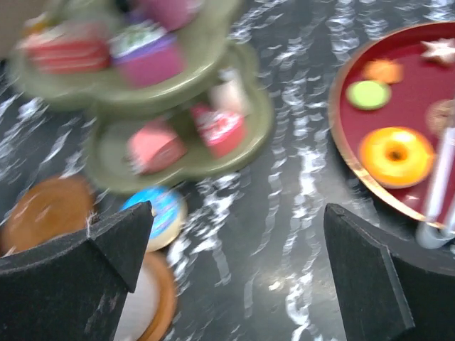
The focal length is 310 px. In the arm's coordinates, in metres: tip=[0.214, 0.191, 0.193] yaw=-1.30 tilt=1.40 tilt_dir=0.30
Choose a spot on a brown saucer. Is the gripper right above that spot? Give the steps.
Brown saucer: at (52, 209)
Where the gripper would land: (272, 281)
Gap right in the picture: about -0.261 m
Gap up in the picture: about 0.090 m
Picture right, in the arm's axes = (cos(yaw), sin(yaw)) = (cos(-1.30), sin(-1.30)) = (0.267, -0.964)
Picture up, in the arm's axes = (-sin(yaw), cos(yaw)) = (0.964, 0.267)
Move = gap right * picture right + gap up * picture up = -0.261 * (0.267, -0.964) + 0.090 * (0.964, 0.267) = (0.017, 0.276) m
Goal = tip + move = (0.214, 0.191) + (0.017, 0.276) = (0.231, 0.467) m
Distance to move = sqrt(0.017^2 + 0.276^2) = 0.277 m
Lined up (within 0.02 m)? 0.277 >= 0.02, so no
